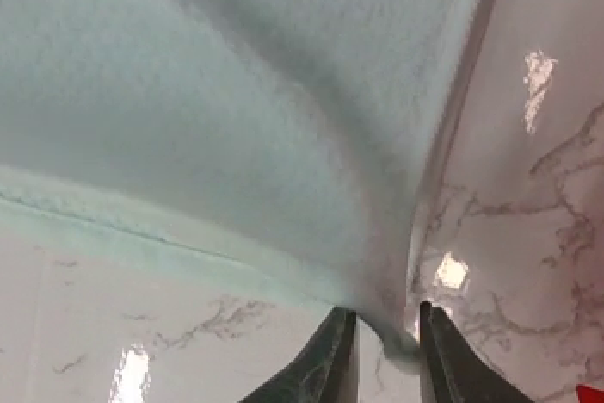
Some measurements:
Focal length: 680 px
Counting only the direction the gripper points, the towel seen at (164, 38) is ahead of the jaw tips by 2.6 in.
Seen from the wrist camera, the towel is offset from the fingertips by 2.2 in to the left.
